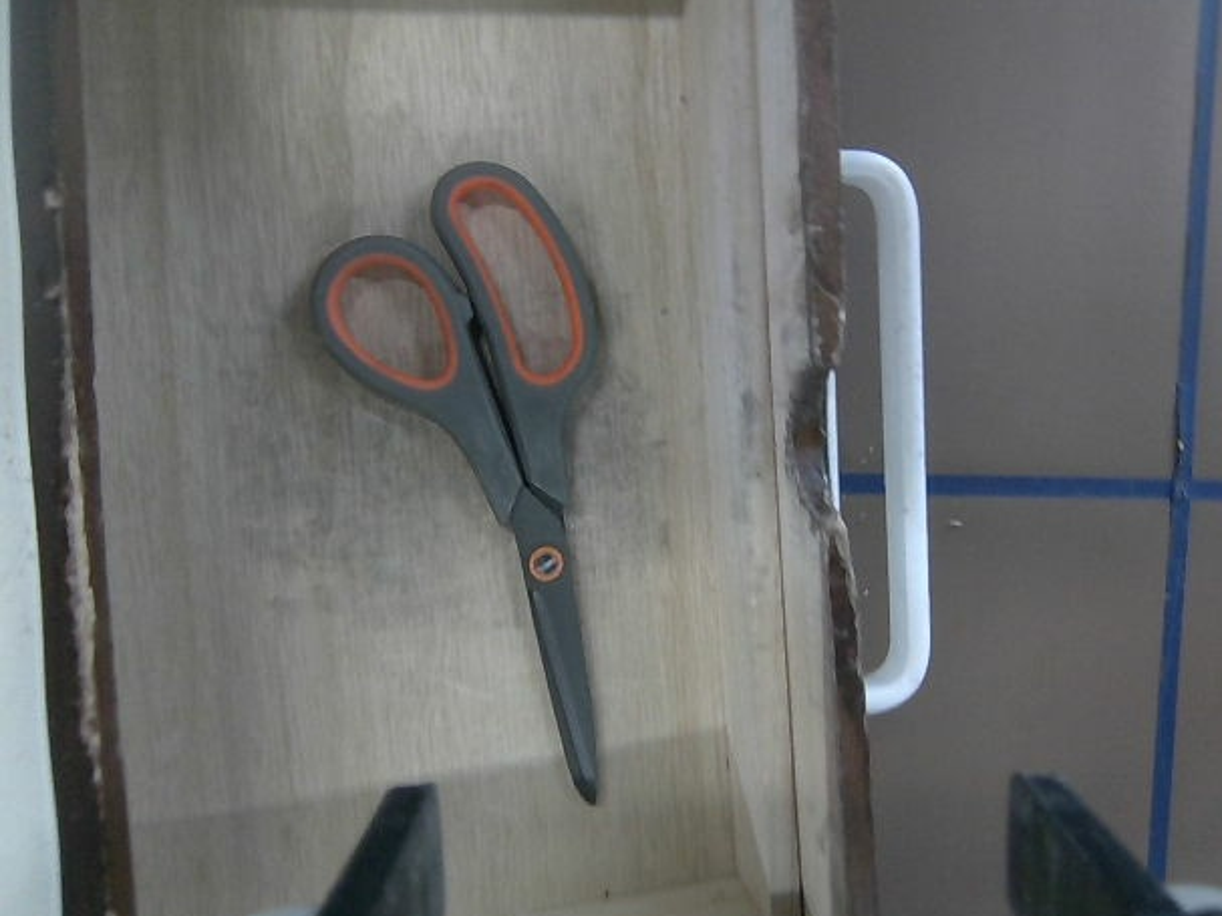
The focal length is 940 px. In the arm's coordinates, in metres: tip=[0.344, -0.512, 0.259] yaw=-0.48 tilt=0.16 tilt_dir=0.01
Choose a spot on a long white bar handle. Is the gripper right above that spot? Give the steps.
Long white bar handle: at (870, 172)
Spot straight below the gripper: (629, 634)
Gap right in the picture: about 0.067 m
Gap up in the picture: about 0.135 m
Picture right, in the arm's axes = (cos(yaw), sin(yaw)) = (cos(-0.48), sin(-0.48)) = (0.887, -0.462)
Picture up, in the arm's axes = (-sin(yaw), cos(yaw)) = (0.462, 0.887)
Move = gap right * picture right + gap up * picture up = 0.067 * (0.887, -0.462) + 0.135 * (0.462, 0.887) = (0.122, 0.089) m
Goal = tip + move = (0.344, -0.512) + (0.122, 0.089) = (0.466, -0.423) m
Distance to move = sqrt(0.122^2 + 0.089^2) = 0.151 m
Lined up (within 0.02 m)? 0.151 >= 0.02, so no
